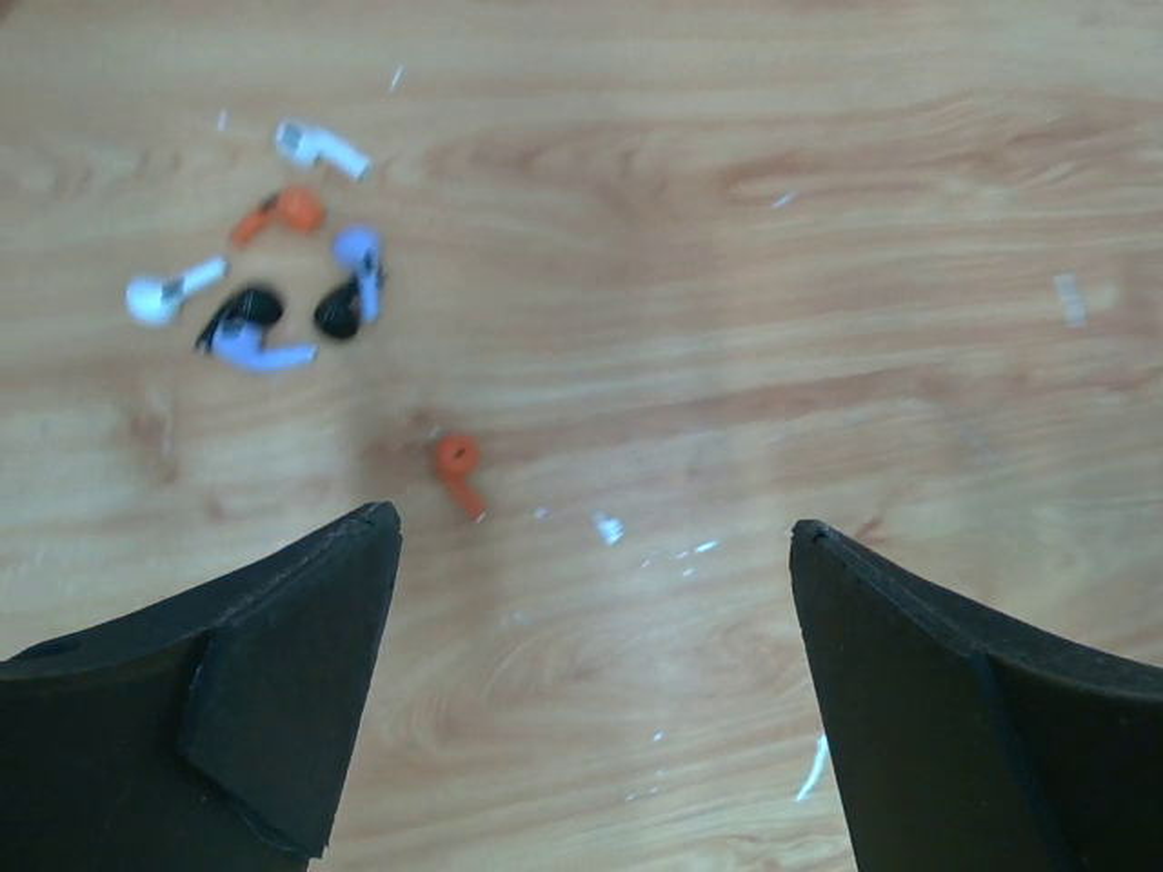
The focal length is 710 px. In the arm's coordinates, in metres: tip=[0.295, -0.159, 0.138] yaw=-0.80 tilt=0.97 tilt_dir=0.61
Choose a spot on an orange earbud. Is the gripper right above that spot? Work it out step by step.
Orange earbud: at (458, 453)
Going straight down, the gripper lands at: (515, 515)
Gap right in the picture ≈ -0.022 m
Gap up in the picture ≈ 0.023 m
Picture right, in the arm's axes = (cos(yaw), sin(yaw)) = (cos(-0.80), sin(-0.80)) = (0.697, -0.717)
Picture up, in the arm's axes = (-sin(yaw), cos(yaw)) = (0.717, 0.697)
Move = gap right · picture right + gap up · picture up = -0.022 · (0.697, -0.717) + 0.023 · (0.717, 0.697) = (0.001, 0.032) m
New position = tip + move = (0.295, -0.159) + (0.001, 0.032) = (0.296, -0.127) m
Distance to move = √(0.001² + 0.032²) = 0.032 m
Lined up (within 0.02 m)? 0.032 ≥ 0.02, so no
